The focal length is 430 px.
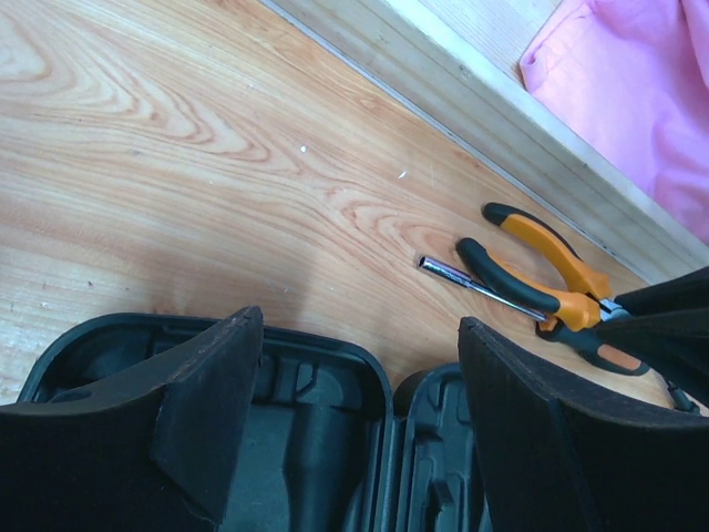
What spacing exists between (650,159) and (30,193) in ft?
1.478

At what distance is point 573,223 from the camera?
0.327 metres

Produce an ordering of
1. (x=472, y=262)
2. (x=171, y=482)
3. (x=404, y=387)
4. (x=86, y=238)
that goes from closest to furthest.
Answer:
(x=171, y=482) < (x=86, y=238) < (x=404, y=387) < (x=472, y=262)

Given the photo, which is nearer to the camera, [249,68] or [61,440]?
[61,440]

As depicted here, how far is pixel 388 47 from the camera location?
23.7cm

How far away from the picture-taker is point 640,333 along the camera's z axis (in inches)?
9.01

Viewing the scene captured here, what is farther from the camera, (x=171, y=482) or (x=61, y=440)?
(x=171, y=482)

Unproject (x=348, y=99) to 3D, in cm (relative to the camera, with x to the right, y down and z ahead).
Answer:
(-0.8, -10.1, 25.5)

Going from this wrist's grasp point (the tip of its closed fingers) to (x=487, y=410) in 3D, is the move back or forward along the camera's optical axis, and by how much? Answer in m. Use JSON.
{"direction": "back", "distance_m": 0.035}

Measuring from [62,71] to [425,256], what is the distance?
202mm

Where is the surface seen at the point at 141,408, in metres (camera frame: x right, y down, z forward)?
(-0.036, 0.023, 0.070)

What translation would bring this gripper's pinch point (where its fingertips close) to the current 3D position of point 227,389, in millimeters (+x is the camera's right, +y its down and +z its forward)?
(-35, 13, -35)

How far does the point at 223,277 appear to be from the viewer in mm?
206

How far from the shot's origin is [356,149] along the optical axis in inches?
9.93

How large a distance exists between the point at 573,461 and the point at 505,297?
210 mm

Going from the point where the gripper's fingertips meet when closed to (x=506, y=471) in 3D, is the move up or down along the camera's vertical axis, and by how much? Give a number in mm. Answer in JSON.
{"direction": "down", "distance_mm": 28}

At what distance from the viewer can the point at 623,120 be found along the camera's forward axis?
37.4cm

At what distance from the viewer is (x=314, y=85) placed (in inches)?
9.67

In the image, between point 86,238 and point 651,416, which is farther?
point 86,238

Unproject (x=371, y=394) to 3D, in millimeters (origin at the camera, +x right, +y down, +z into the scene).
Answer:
(5, 59, 204)

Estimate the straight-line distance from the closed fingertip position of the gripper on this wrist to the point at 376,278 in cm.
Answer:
9.6

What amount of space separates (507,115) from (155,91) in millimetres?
191

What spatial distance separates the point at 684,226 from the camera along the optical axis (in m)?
0.310

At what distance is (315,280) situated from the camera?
22.7 cm

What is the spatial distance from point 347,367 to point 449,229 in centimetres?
11.9

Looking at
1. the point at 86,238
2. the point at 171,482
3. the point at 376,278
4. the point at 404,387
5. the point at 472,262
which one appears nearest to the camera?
the point at 171,482

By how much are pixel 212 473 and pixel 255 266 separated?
12.2cm
